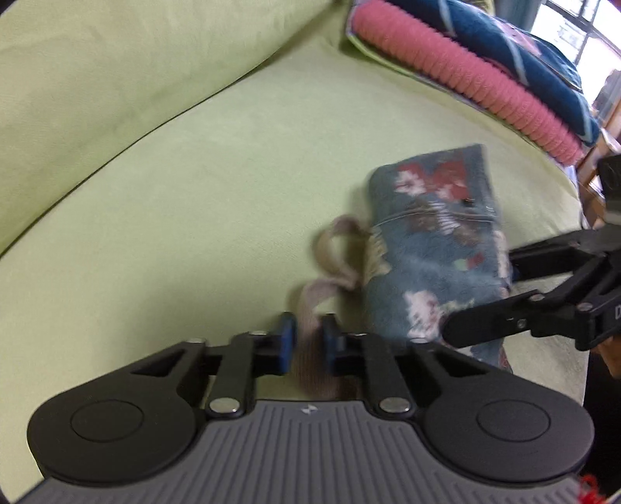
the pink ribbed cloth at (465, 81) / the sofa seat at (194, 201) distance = 497 millimeters
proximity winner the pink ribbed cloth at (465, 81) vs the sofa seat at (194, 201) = The sofa seat
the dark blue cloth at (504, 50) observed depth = 332 millimeters
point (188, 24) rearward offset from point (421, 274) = 52 millimeters
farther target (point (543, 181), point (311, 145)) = Point (543, 181)
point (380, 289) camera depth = 157 millimeters
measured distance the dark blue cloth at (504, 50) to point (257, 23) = 421 millimeters
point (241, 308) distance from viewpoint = 178 millimeters
